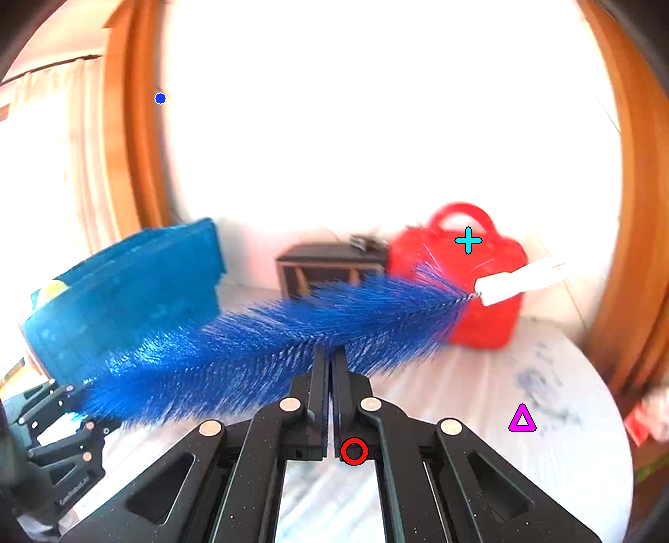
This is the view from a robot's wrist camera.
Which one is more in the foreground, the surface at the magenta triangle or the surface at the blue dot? surface at the magenta triangle
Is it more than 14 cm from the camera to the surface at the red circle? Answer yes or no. No.
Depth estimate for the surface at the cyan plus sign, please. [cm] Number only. 45.5
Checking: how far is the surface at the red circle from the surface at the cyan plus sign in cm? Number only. 49.1
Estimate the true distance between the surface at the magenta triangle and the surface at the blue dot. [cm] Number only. 143.7
